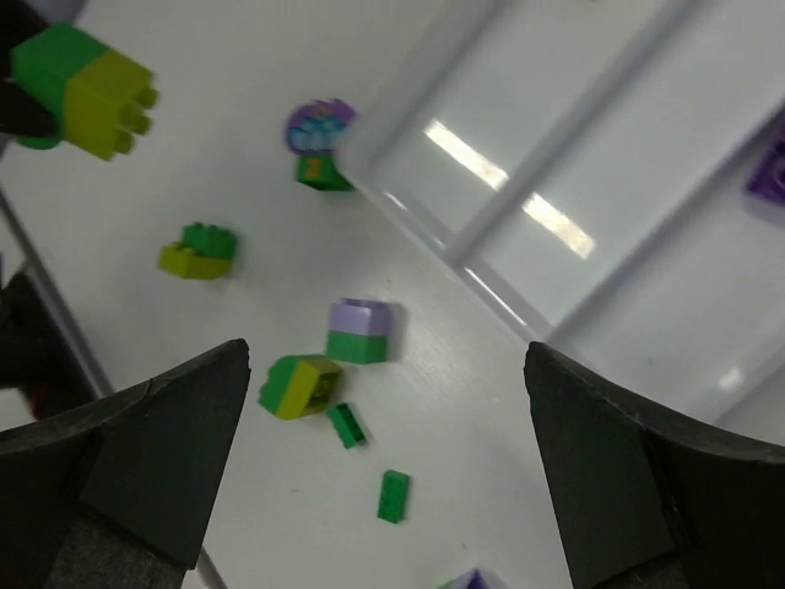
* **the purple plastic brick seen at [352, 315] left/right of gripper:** left
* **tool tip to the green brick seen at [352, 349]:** 0.179 metres
